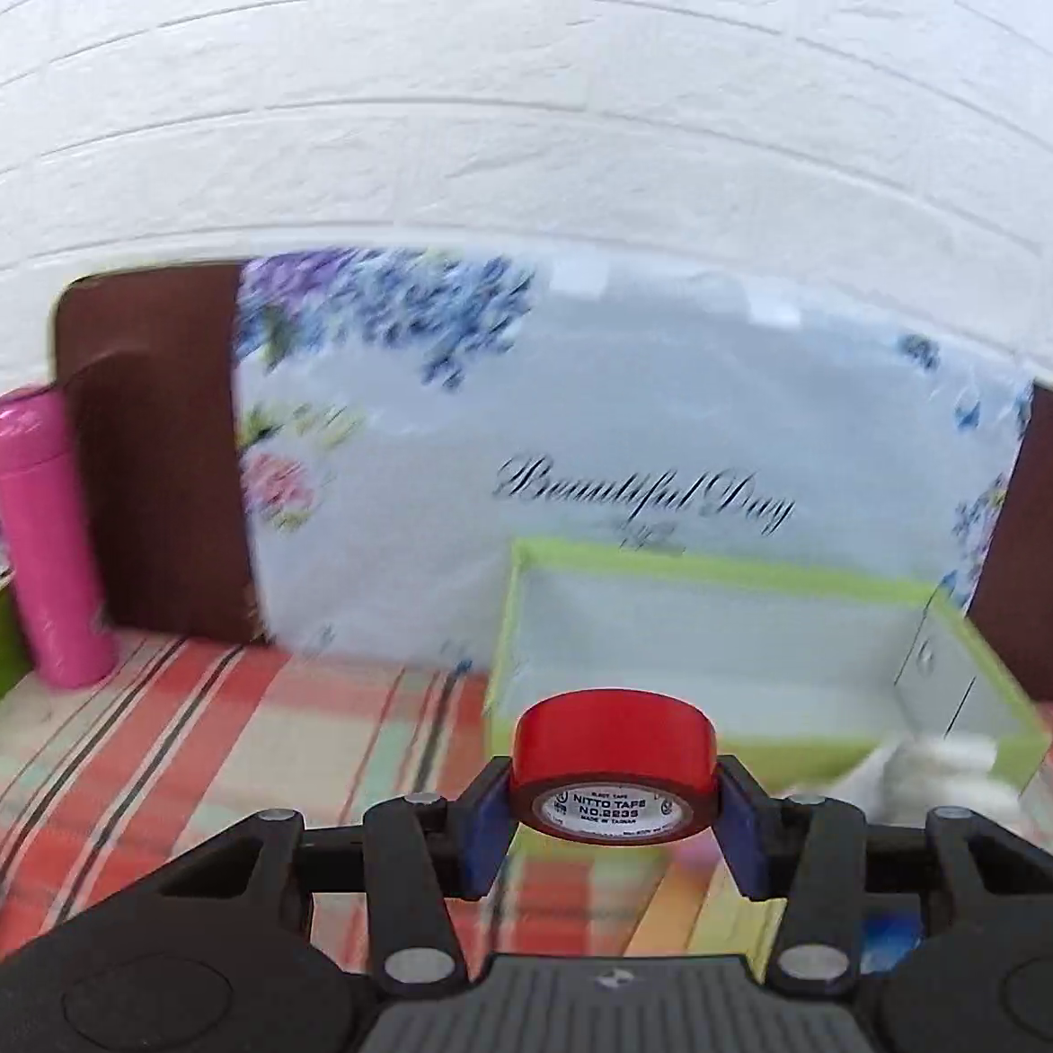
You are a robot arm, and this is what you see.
Operator: After exchanging the positions of the red tape roll and the pink bottle near (49, 540), would the camera see the pink bottle near (49, 540) as the more distant of the two?
Robot: no
Operator: After rotating this photo by 180 degrees, is the red tape roll to the right or left of the white glove?
Robot: right
Operator: If a line-scan sensor read this frame column by column starting from the left edge, which would it capture first, the red tape roll or the pink bottle near (49, 540)?
Robot: the pink bottle
Operator: Trimming the image upward from its lower edge, which of the pink bottle near (49, 540) or the white glove is the last to be trimmed off?
Robot: the pink bottle
Operator: Where would you grab the pink bottle near (49, 540), its right or left side, to pull it out toward the nearest side edge of the image?
Robot: left
